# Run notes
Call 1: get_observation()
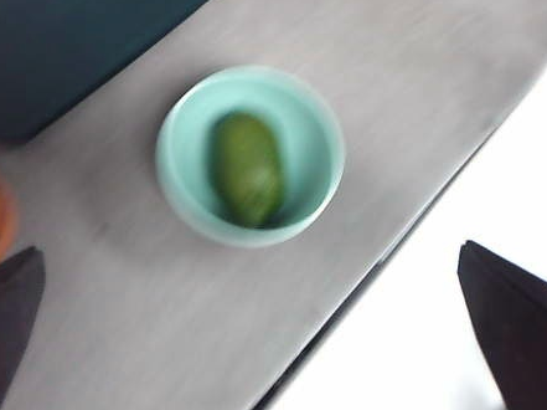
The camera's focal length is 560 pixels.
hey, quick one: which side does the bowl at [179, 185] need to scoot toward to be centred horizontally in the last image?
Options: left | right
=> right
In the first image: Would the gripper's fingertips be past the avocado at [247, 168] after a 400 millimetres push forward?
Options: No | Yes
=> Yes
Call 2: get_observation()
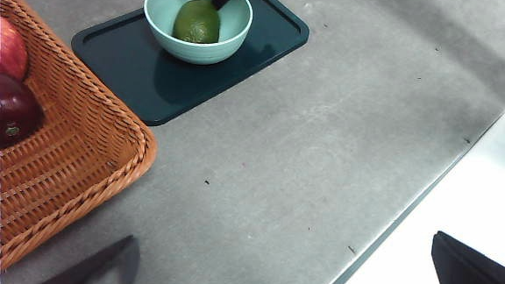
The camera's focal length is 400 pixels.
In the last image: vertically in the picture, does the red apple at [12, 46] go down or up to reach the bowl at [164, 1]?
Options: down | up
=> up
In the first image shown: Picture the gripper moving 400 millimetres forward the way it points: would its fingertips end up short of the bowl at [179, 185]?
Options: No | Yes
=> No
